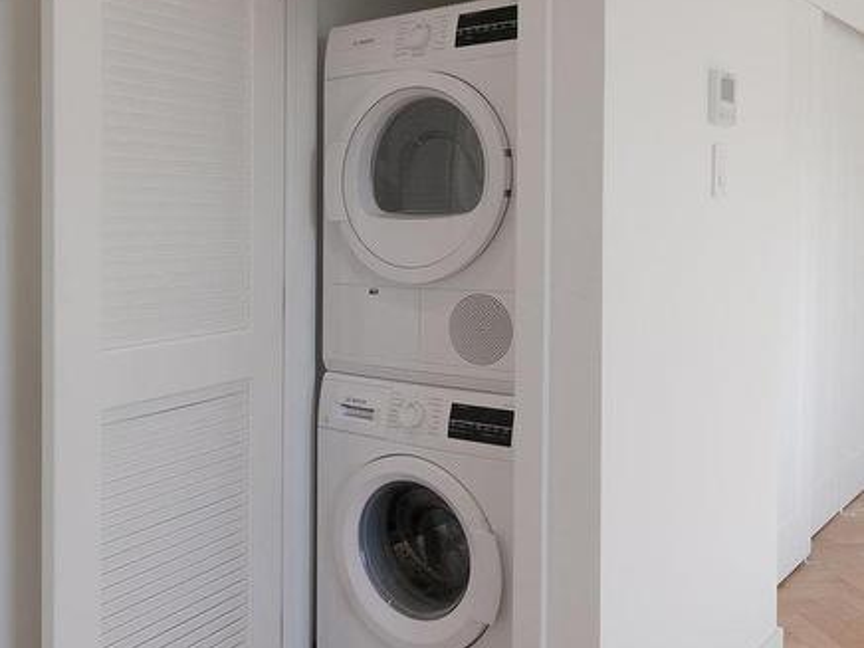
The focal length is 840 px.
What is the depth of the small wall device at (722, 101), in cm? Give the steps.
Edges: (722, 70), (722, 126)
Real span ~ 13.1 cm
Span in pixels = 126 - 70 = 56 px
Distance = focal length * real span / span in pixels = 840 * 13.1 / 56 = 196.5 cm
